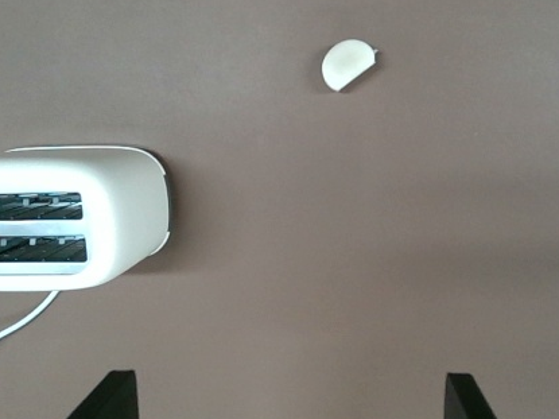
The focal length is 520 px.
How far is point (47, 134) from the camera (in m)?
0.634
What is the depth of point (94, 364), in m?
0.684
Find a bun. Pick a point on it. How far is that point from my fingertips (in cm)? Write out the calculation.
Where the fingertips would meet: at (290, 404), depth ≈ 16.4 cm
Bun: at (345, 63), depth ≈ 58.5 cm
Forward = object depth − fingertip depth = 58.5 − 16.4 = 42.1 cm
Right of the fingertips ≈ 3.5 cm
Down from the fingertips ≈ -22.2 cm
Total distance = √(forward² + right² + down²) = √(42.1² + 3.5² + (-22.2)²) = 47.7 cm
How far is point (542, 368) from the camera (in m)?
0.662
